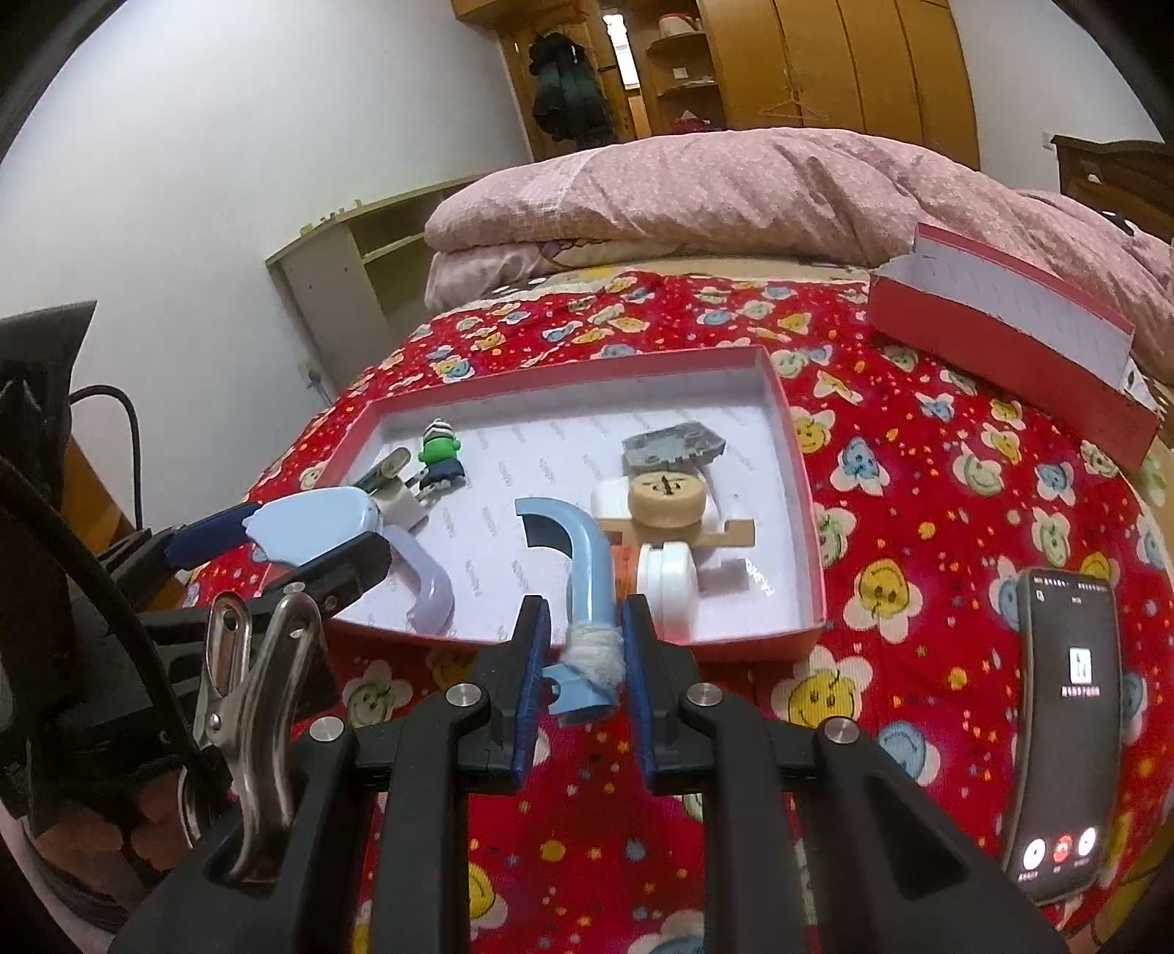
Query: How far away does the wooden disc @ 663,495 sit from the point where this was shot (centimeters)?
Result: The depth is 17.0 centimeters.
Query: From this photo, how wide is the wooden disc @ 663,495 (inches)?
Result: Approximately 1.2 inches.
